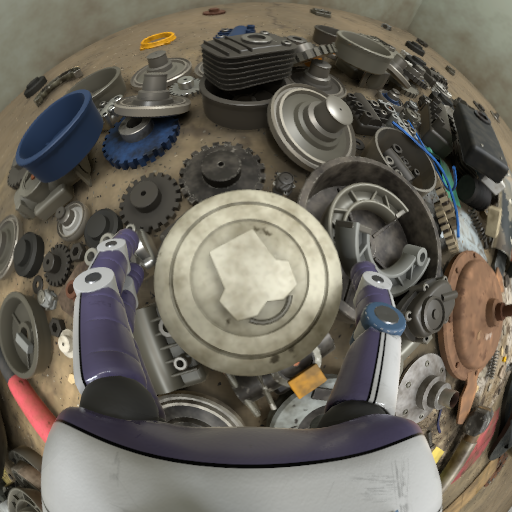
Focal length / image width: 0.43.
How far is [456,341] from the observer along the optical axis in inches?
6.63

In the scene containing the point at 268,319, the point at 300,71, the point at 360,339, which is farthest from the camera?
the point at 300,71

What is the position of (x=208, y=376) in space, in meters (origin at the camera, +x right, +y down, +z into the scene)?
(-0.042, 0.107, 0.170)

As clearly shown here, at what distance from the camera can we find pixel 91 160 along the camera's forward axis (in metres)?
0.218

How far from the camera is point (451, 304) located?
12.6 cm

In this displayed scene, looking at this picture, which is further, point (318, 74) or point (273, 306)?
point (318, 74)

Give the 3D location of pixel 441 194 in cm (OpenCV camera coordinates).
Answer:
(23.0, -7.6, 19.5)

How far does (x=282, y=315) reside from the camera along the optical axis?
0.113m

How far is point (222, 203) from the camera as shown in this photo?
133 mm

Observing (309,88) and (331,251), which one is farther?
(309,88)

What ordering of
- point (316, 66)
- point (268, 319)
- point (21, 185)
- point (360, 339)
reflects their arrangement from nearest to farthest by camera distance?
point (360, 339), point (268, 319), point (21, 185), point (316, 66)

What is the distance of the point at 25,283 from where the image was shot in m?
0.169

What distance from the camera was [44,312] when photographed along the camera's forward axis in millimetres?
161

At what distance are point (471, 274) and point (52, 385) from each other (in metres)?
0.529

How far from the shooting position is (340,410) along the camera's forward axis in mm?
45

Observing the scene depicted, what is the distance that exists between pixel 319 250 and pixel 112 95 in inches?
14.87

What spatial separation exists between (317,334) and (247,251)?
6.2 cm

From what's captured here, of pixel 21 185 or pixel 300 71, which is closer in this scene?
pixel 21 185

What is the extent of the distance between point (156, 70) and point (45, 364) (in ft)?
1.461

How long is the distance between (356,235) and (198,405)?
0.185 metres

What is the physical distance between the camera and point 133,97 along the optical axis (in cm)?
20.8

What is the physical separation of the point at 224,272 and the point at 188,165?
0.154 meters

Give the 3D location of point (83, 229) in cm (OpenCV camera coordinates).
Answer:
(-18.8, -2.9, 18.6)
